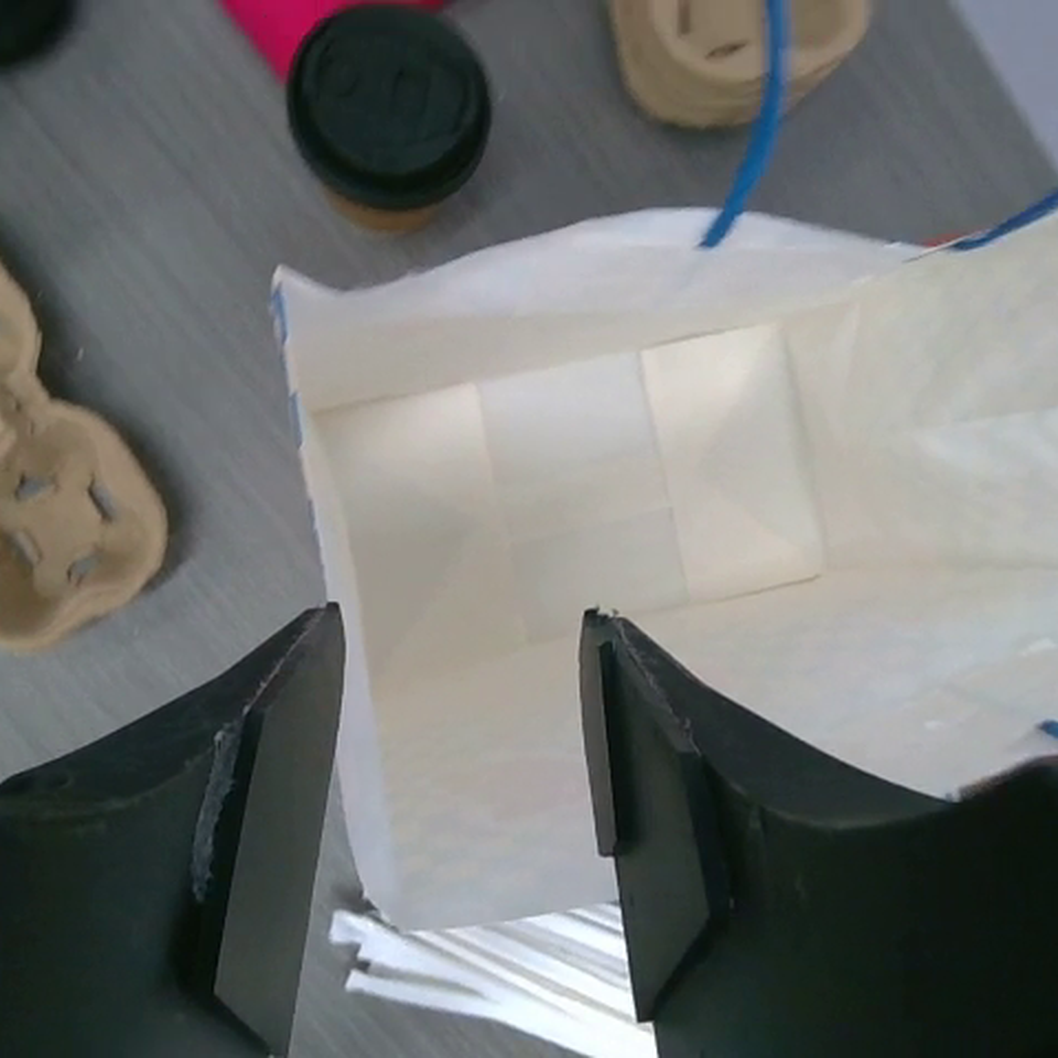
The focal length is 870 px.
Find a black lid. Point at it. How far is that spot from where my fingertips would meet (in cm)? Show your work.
Where the fingertips would meet: at (465, 632), depth ≈ 14.9 cm
Black lid: at (386, 87), depth ≈ 35.7 cm
Ahead = object depth − fingertip depth = 35.7 − 14.9 = 20.8 cm
Right of the fingertips ≈ -3.7 cm
Down from the fingertips ≈ -20.2 cm
Distance = √(ahead² + right² + down²) = √(20.8² + (-3.7)² + (-20.2)²) = 29.2 cm
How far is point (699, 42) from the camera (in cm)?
43.1
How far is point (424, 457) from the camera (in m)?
0.468
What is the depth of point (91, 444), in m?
0.407
